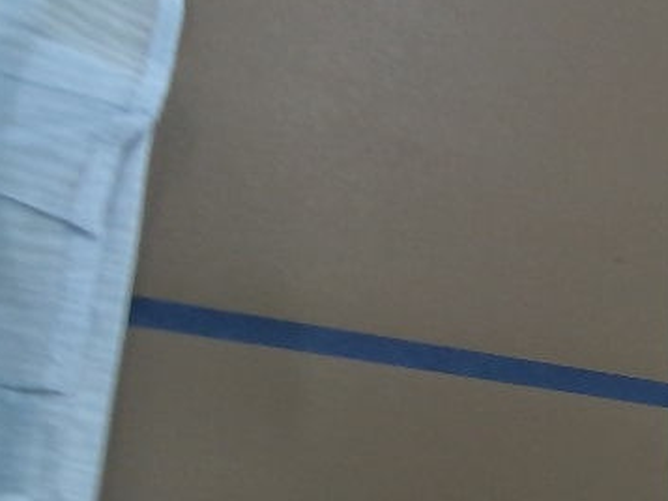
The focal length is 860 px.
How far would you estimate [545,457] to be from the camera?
312 mm

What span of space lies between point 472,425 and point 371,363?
0.145 feet

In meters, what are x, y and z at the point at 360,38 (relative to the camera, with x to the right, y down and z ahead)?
(0.010, -0.080, 0.333)

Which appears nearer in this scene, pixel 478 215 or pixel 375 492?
pixel 375 492

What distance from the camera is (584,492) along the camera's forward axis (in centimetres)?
31.4

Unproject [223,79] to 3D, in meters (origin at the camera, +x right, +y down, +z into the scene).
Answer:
(-0.038, -0.060, 0.314)

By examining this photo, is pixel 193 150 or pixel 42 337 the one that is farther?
pixel 193 150

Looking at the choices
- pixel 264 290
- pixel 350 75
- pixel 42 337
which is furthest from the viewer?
pixel 350 75

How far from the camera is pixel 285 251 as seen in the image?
0.996ft

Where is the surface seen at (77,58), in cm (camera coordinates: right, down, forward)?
(-8.4, -6.3, 29.9)

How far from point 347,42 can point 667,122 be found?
5.68 inches

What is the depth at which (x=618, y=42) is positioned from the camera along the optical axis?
370 millimetres

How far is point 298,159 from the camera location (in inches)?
12.36

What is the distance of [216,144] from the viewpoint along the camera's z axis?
30.7 cm

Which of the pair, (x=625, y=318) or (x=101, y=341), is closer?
(x=101, y=341)

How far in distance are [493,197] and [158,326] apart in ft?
0.44

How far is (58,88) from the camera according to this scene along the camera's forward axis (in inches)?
11.59

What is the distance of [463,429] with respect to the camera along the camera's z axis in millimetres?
306

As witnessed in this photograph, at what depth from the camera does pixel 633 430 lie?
0.33 meters

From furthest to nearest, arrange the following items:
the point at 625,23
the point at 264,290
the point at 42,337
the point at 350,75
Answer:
the point at 625,23, the point at 350,75, the point at 264,290, the point at 42,337

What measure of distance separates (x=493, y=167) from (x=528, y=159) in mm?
17

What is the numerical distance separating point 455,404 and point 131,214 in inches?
5.09

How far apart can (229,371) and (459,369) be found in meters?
0.08
